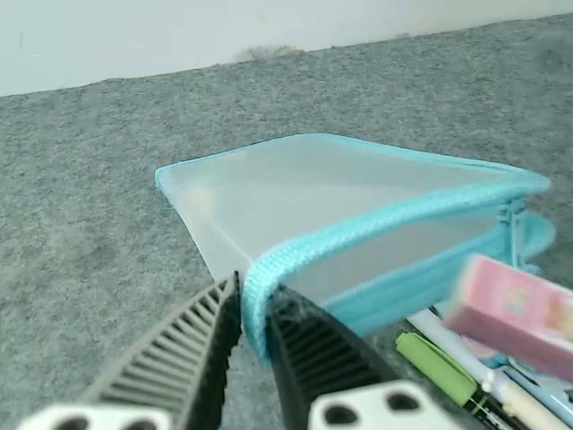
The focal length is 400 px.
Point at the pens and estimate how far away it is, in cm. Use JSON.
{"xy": [440, 365], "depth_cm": 20.5}
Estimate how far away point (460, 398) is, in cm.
19.4
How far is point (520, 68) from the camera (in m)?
0.421
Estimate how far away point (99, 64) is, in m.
0.444
